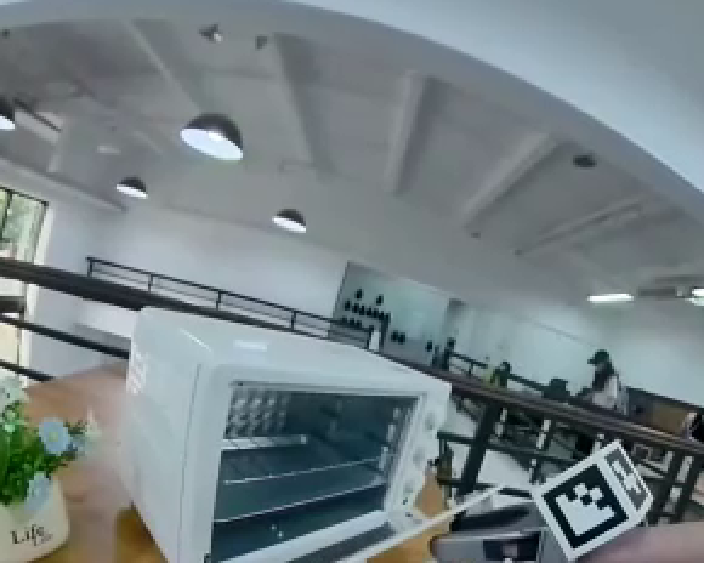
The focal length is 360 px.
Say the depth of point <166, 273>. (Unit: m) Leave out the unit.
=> 6.50
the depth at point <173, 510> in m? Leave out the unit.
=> 0.34
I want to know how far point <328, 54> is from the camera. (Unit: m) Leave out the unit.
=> 3.85
